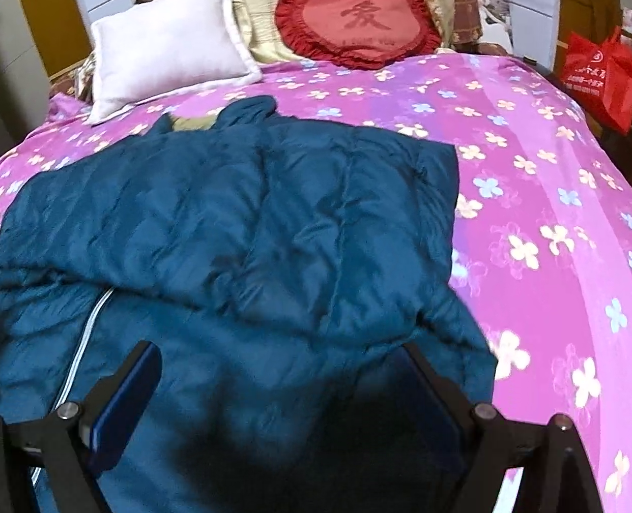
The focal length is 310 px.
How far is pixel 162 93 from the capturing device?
577 mm

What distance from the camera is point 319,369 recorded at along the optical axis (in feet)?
0.56

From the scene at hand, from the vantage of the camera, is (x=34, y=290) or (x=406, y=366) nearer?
(x=406, y=366)

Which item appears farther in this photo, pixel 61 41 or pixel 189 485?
pixel 61 41

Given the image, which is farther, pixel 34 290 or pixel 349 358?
pixel 34 290

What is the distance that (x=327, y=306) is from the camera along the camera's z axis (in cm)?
17.7

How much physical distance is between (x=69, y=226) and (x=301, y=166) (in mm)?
205

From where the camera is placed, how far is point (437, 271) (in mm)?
173

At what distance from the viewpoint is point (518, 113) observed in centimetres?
43.5

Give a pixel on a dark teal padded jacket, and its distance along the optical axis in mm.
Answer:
[237, 217], 207 mm

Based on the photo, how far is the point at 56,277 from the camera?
8.35 inches

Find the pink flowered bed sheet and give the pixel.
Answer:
(568, 217)

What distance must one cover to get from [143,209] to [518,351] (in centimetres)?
30.2

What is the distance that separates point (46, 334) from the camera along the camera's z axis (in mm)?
180

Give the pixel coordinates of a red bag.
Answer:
(603, 74)

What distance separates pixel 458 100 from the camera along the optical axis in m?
0.47

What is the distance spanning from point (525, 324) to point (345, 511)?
7.34 inches

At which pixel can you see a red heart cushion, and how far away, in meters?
[360,21], 0.646 meters

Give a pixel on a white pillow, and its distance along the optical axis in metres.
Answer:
[171, 43], 0.541 metres

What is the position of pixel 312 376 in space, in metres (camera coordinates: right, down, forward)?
(-0.001, 0.067, 0.167)

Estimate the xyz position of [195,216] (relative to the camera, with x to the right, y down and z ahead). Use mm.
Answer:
(-84, -28, 206)

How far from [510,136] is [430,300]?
391 mm
